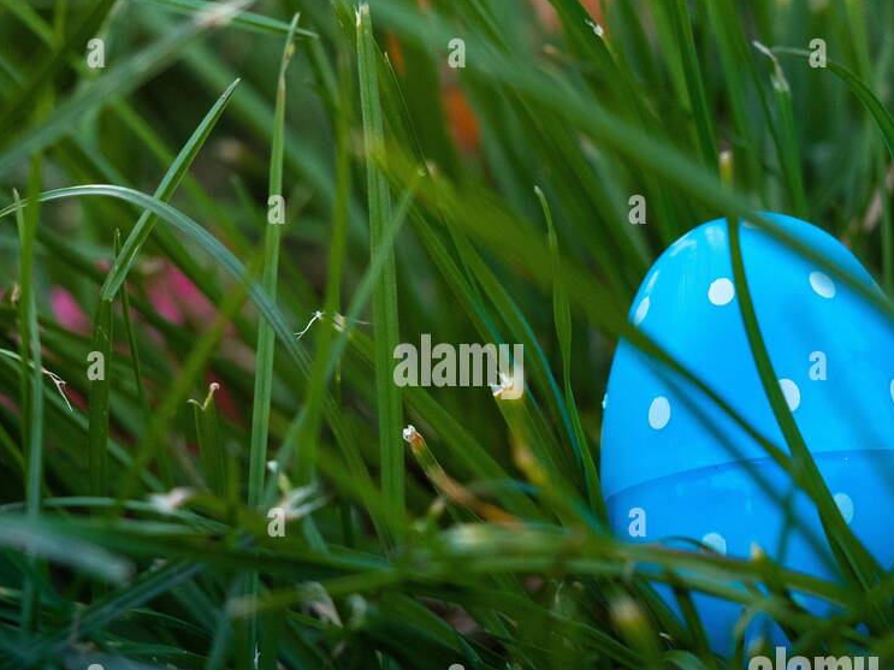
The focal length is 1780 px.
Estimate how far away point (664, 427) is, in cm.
21.9
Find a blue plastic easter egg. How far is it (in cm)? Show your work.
Position in the image: (818, 386)
Edges: (709, 224), (824, 611)
Size in the image = sqrt((824 - 709)^2 + (611 - 224)^2) = 404 px
True size: about 5.0 cm
Depth = focal length * true size / size in the image = 1780 * 5.0 / 404 = 22.0 cm
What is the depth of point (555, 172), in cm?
24.9
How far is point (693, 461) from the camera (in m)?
0.217
